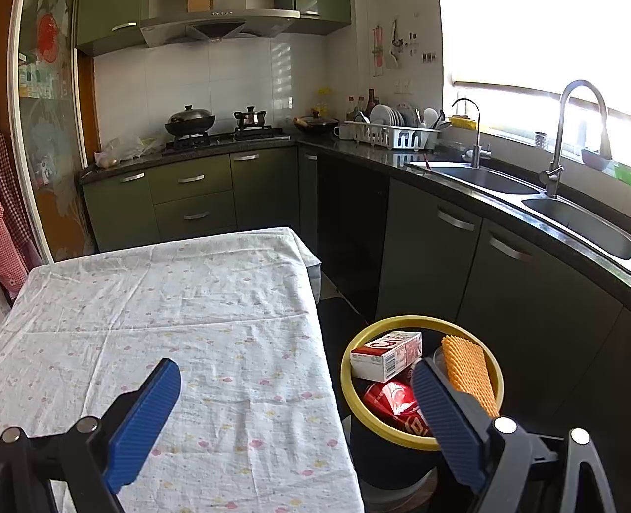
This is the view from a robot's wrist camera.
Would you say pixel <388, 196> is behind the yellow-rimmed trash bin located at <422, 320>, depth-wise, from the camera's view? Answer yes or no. Yes
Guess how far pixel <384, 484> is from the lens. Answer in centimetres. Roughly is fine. Around 40 cm
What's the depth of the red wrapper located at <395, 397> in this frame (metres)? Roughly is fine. Around 0.34 m
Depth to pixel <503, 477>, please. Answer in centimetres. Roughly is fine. Around 5 cm
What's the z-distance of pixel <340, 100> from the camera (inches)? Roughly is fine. Around 76 in
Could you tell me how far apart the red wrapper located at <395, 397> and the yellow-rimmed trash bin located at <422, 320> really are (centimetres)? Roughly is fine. Around 15 cm
